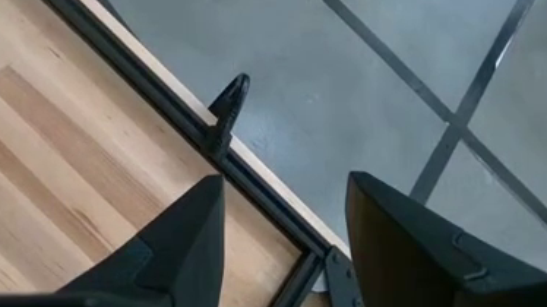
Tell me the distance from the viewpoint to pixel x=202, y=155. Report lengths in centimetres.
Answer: I'd estimate 47.1 cm.
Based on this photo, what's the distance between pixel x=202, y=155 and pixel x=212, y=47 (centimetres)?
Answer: Roughly 112.6 cm in a straight line.
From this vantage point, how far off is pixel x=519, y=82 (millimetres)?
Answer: That's 2252 mm.
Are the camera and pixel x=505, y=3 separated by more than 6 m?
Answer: no
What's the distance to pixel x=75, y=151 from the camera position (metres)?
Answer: Maybe 0.414 m.
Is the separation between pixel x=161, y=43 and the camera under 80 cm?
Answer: no
